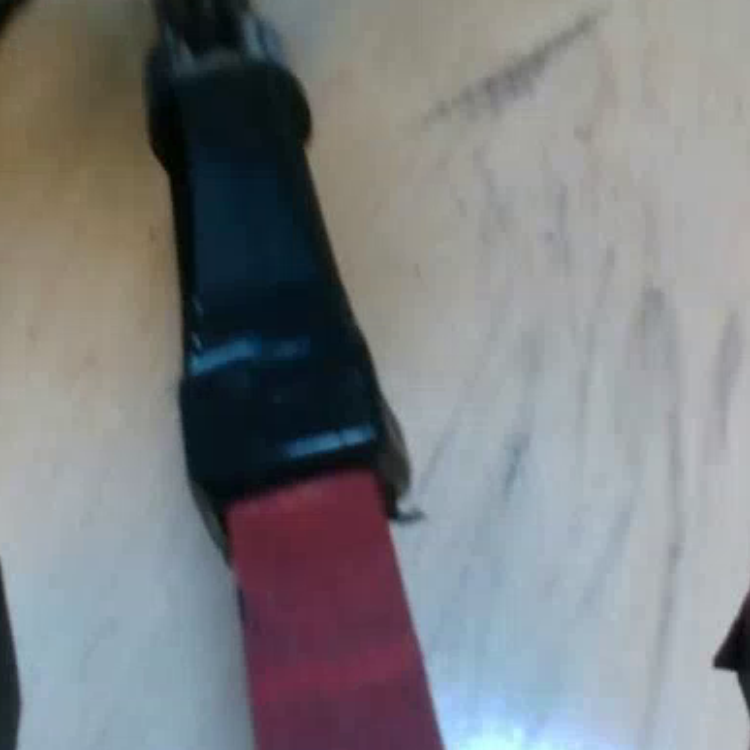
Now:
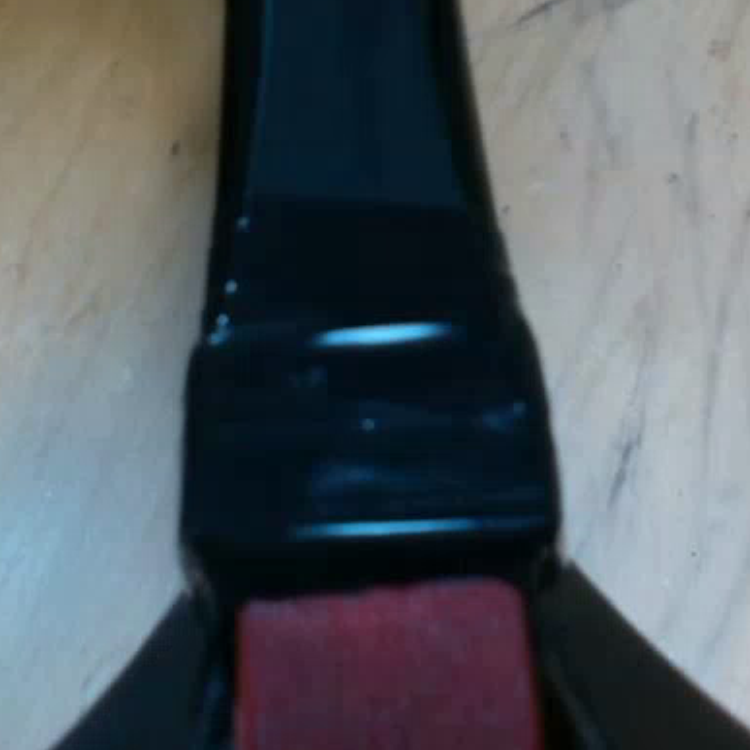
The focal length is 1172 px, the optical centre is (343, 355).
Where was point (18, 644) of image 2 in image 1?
[35, 625]
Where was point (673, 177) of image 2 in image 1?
[549, 235]
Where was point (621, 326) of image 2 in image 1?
[510, 354]
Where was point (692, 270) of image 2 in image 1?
[566, 307]
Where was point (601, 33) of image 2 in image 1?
[490, 127]
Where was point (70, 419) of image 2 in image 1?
[73, 449]
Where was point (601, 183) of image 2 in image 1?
[493, 243]
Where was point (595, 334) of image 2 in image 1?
[490, 361]
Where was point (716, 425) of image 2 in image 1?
[587, 426]
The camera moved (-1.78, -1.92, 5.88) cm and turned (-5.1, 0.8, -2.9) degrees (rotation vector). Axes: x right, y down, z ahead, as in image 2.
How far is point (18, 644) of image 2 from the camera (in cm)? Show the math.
Same point in image 1: (35, 625)
Lens distortion: small
Corrected for the turn = (35, 625) rotated by (5.1, -0.8, 2.9) degrees = (12, 502)
Shift in y = 502 - 644 = -142 px
Pixels from centre = 502 - 355 = 147 px
Depth = (focal length * move down - pixels from centre * move ahead) / shift = (1172 * (-1.92) - 147 * 5.88) / (-142) = (-2250.24 - 864.36) / (-142) = -3114.6 / (-142) = 21.9 cm
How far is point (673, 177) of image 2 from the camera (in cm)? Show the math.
Same point in image 1: (549, 235)
Lens distortion: small
Corrected for the turn = (549, 235) rotated by (5.1, -0.8, 2.9) degrees = (543, 139)
Shift in x = 543 - 673 = -130 px
Pixels from centre = 543 - 343 = 200 px
Depth = (focal length * move right - pixels from centre * move ahead) / shift = (1172 * (-1.78) - 200 * 5.88) / (-130) = (-2086.16 - 1176) / (-130) = -3262.16 / (-130) = 25.1 cm
